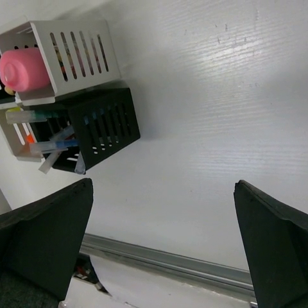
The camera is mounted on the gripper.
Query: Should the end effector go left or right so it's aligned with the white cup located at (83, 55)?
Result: Left.
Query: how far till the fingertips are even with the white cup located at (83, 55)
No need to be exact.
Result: Roughly 19 centimeters.
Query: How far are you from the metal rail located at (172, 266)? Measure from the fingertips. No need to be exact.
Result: Roughly 38 centimeters.
